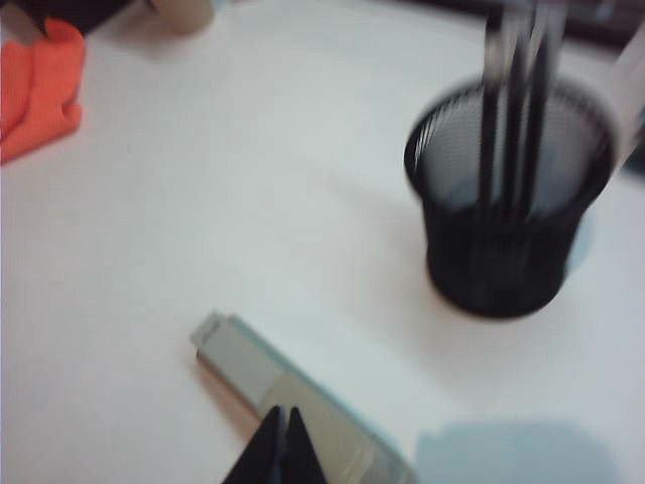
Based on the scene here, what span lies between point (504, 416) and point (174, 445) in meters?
0.197

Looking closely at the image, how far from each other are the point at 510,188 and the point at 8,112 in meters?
0.561

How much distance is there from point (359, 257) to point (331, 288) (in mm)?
30

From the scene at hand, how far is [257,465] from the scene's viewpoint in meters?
0.080

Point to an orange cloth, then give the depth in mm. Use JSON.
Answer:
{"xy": [39, 85], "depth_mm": 550}

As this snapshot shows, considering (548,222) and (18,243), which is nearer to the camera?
(548,222)

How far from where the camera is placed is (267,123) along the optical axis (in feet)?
1.382

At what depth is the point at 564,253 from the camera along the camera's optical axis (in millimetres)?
266

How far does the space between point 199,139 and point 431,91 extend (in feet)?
0.714

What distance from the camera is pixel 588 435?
0.769 ft

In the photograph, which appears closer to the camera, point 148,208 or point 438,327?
point 438,327

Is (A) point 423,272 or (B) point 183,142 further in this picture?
(B) point 183,142

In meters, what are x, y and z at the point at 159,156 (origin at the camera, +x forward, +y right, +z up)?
(0.439, -0.161, 0.080)

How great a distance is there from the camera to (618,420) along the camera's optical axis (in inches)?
9.21

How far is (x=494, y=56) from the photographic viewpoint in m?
0.223

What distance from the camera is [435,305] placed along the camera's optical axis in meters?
0.289

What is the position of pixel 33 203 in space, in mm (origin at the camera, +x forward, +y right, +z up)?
(454, -290, 37)

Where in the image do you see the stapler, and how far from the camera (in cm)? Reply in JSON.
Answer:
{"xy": [287, 387], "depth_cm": 23.4}

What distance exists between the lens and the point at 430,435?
25.3 cm
